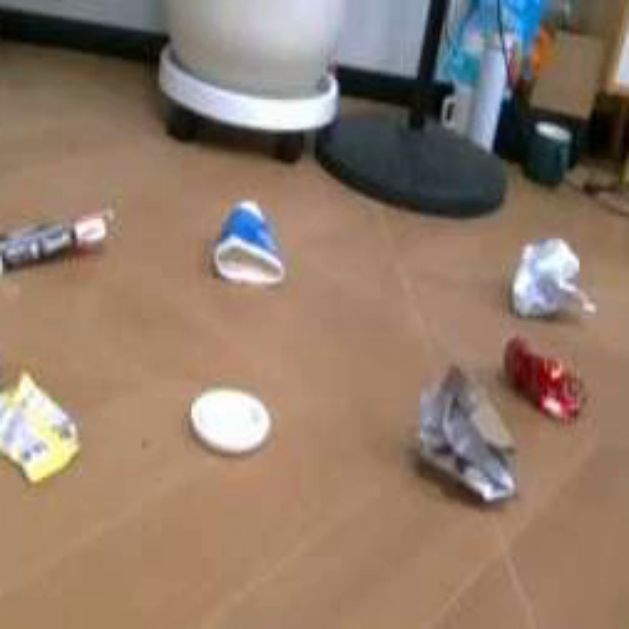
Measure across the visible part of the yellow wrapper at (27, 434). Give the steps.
True size ≈ 7.6 cm
Edges: (7, 455), (57, 406)
Apparent size = √((57 − 7)² + (455 − 406)²) = 70 px
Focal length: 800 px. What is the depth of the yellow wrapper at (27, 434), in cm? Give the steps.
Depth = focal length × true size / apparent size = 800 × 7.6 / 70 = 86.9 cm
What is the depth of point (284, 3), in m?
1.54
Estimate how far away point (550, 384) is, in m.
1.09
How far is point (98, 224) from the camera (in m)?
1.22
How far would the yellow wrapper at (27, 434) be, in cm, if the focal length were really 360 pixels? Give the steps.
Depth = focal length × true size / apparent size = 360 × 7.6 / 70 = 39.1 cm
